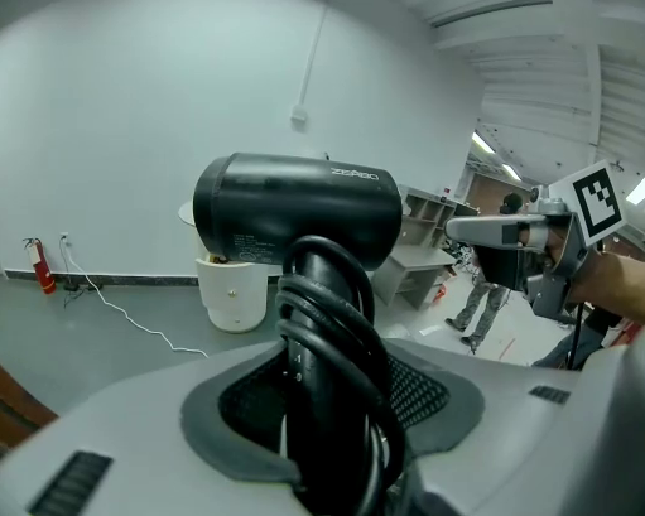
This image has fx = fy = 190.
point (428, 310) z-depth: 2141 millimetres.
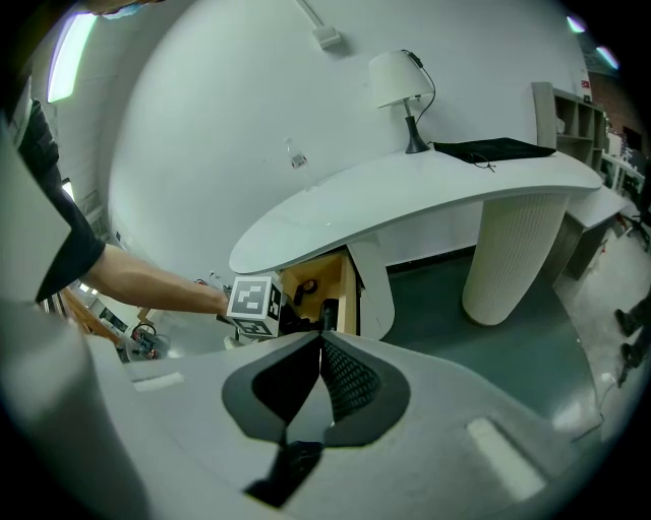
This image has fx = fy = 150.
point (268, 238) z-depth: 413 millimetres.
